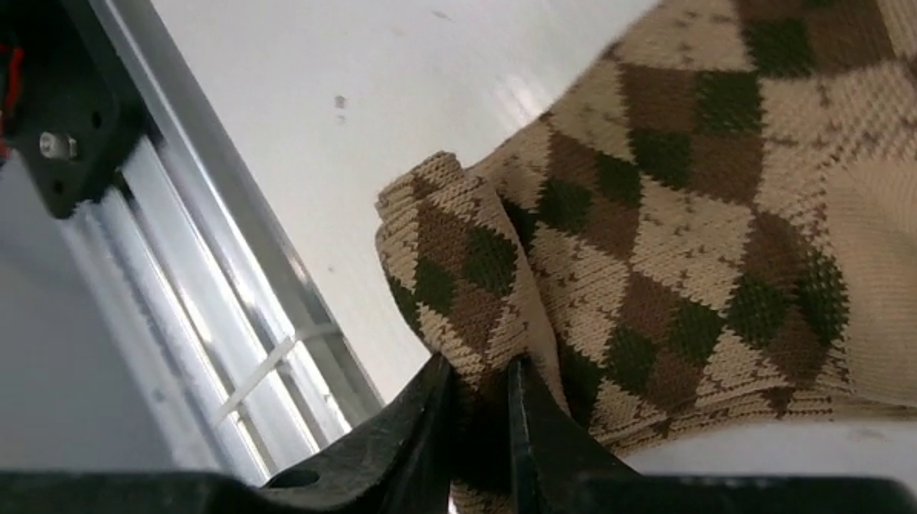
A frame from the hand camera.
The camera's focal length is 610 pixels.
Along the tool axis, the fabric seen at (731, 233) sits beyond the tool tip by 0.6 centimetres.
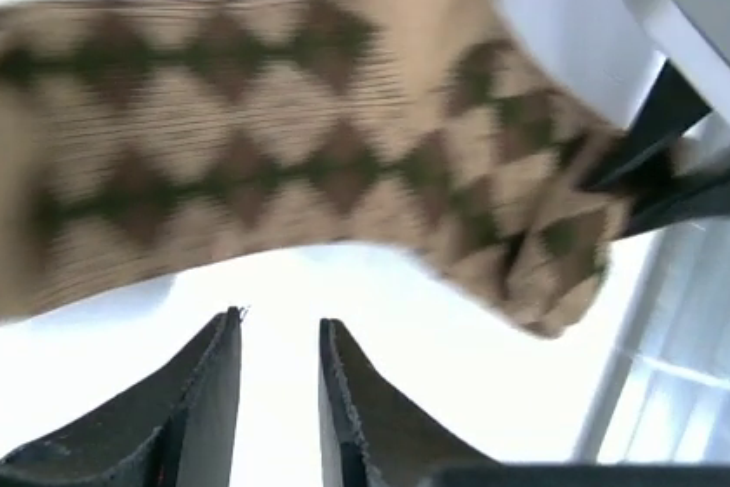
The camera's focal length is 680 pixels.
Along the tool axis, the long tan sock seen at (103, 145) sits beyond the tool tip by 5.6 centimetres.
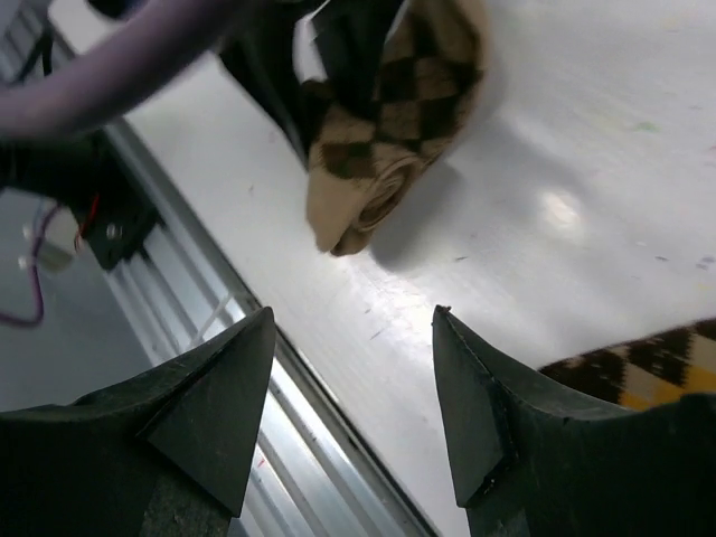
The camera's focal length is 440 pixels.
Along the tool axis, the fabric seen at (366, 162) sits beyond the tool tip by 9.5 centimetres.
